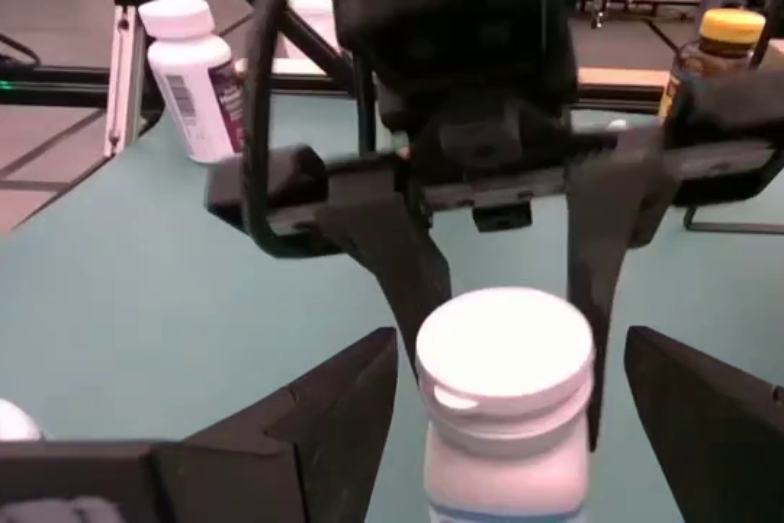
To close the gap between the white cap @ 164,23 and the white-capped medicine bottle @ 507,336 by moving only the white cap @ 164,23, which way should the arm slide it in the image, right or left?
right
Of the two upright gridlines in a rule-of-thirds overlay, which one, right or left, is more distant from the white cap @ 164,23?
right
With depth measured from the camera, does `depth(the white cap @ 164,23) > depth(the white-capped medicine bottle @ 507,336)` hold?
yes
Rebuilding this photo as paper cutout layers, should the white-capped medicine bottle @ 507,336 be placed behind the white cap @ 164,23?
no
